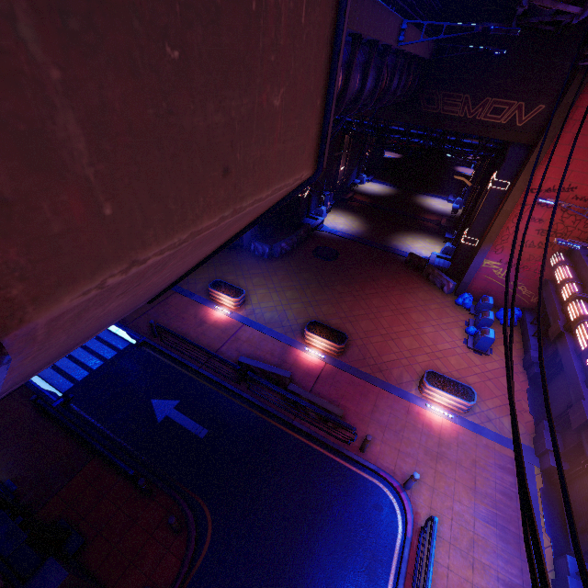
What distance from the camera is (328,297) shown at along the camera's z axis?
18844 mm

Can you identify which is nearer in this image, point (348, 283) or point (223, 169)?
point (223, 169)

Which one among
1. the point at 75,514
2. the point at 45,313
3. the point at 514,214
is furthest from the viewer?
the point at 514,214

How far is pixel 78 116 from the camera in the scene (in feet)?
3.35

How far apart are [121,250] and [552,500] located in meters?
15.9

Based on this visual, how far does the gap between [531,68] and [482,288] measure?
1188 centimetres

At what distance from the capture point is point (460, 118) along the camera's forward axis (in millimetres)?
16781

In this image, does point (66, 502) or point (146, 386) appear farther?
point (146, 386)

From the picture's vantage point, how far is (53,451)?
34.5ft

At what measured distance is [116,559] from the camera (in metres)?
8.48

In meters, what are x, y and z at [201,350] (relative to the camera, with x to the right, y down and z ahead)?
(-4.18, 2.56, 13.30)

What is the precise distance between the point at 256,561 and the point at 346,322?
11.3 meters

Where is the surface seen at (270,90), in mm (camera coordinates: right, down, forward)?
(-152, -1318, 1904)

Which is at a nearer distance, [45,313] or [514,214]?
[45,313]

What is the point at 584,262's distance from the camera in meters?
14.3

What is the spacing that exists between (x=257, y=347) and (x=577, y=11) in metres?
17.6

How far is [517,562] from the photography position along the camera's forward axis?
9297 mm

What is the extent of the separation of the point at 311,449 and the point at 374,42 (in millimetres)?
13531

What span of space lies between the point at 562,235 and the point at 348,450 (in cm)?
1610

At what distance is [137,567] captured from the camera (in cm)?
841

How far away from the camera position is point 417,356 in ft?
51.4

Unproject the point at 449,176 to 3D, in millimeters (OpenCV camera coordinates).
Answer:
(23323, -17544, 44031)

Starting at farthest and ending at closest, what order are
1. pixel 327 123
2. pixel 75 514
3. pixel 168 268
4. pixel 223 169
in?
1. pixel 75 514
2. pixel 327 123
3. pixel 168 268
4. pixel 223 169
